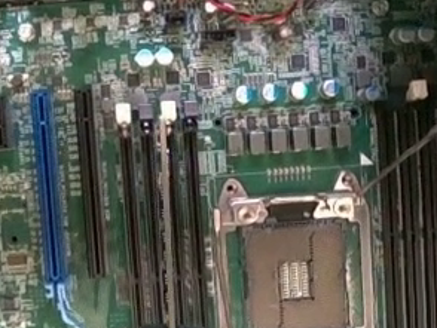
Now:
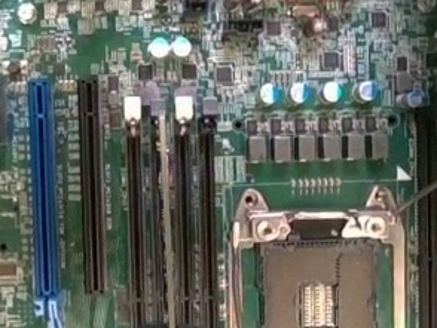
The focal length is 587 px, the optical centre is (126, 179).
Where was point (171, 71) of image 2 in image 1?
[157, 78]
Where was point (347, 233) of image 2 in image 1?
[318, 214]
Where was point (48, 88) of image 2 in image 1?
[48, 98]
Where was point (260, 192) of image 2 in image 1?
[240, 181]
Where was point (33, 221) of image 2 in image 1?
[40, 216]
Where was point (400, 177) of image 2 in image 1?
[363, 162]
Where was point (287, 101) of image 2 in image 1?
[260, 100]
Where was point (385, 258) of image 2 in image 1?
[353, 235]
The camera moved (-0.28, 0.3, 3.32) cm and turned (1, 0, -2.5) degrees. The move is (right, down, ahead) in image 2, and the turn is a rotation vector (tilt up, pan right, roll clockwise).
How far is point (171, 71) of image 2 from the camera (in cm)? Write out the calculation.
In image 1: (157, 78)
Lens distortion: small
Corrected for the turn = (157, 78) rotated by (-1, 0, 2.5) degrees = (161, 90)
Shift in y = 90 − 71 = 19 px
Pixels from centre = 90 − 179 = -89 px
Depth = (focal length × move down − pixels from centre × move ahead) / shift = (587 × 0.3 − (-89) × 3.32) / 19 = (176.1 − (-295.48)) / 19 = 471.58 / 19 = 24.8 cm
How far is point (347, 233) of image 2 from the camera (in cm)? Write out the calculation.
In image 1: (318, 214)
Lens distortion: small
Corrected for the turn = (318, 214) rotated by (-1, 0, 2.5) degrees = (316, 233)
Shift in x = 316 − 347 = -31 px
Pixels from centre = 316 − 126 = 190 px
Depth = (focal length × move right − pixels from centre × move ahead) / shift = (587 × (-0.28) − 190 × 3.32) / (-31) = (-164.36 − 630.8) / (-31) = -795.16 / (-31) = 25.7 cm
